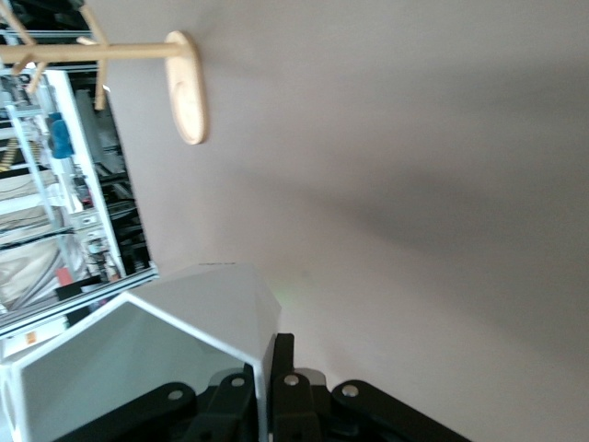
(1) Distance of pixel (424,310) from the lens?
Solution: I'd estimate 423 millimeters.
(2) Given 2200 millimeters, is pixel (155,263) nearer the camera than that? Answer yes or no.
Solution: Yes.
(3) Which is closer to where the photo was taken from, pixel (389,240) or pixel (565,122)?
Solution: It's pixel (565,122).
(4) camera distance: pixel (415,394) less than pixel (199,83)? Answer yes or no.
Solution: Yes.
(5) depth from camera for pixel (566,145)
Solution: 263 millimeters.
